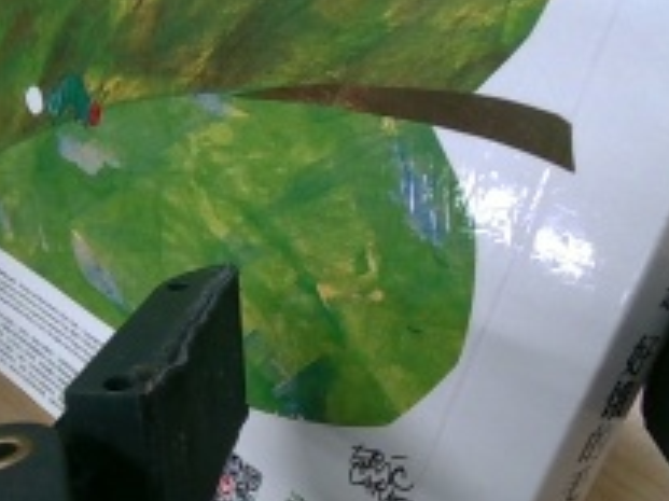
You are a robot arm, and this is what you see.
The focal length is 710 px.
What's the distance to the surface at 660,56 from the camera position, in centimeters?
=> 7.0cm
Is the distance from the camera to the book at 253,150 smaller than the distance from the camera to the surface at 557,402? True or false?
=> false
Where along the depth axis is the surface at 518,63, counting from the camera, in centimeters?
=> 7.9cm
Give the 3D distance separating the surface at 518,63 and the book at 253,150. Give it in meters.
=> 0.039m
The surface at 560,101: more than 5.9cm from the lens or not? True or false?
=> true
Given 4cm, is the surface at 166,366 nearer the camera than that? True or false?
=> false
